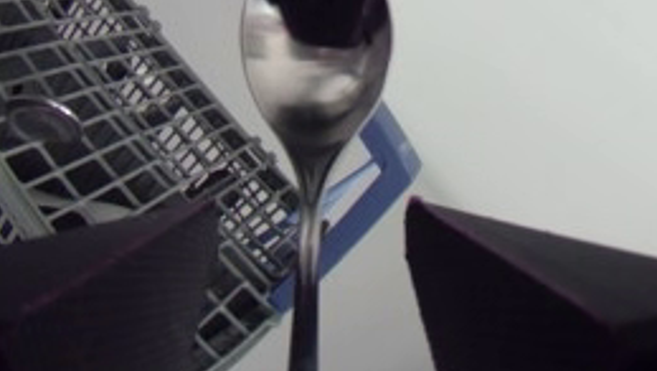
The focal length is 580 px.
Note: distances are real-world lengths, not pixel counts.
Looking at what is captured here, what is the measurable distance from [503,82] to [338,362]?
44.5 centimetres

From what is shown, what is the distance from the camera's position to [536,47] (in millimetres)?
686

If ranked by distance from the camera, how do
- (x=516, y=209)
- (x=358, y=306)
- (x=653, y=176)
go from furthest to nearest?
(x=516, y=209) > (x=653, y=176) > (x=358, y=306)

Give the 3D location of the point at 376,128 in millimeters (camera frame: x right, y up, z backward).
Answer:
(17, 20, -199)

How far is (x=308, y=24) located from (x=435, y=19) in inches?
27.12

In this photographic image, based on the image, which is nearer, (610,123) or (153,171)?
(153,171)

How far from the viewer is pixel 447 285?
103 mm

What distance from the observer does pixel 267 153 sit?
0.312 m

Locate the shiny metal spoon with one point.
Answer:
[303, 280]

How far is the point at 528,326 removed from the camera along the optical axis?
0.234 ft

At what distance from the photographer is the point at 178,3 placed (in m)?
0.600

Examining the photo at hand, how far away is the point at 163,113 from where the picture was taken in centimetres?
27.2

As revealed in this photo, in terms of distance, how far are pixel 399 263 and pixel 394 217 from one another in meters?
0.071

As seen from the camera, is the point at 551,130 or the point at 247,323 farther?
the point at 551,130

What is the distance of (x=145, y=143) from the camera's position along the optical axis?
9.65 inches

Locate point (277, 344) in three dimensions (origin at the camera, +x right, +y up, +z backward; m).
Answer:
(-0.035, -0.115, -0.402)

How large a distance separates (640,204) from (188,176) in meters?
0.610

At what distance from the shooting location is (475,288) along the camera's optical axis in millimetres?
90
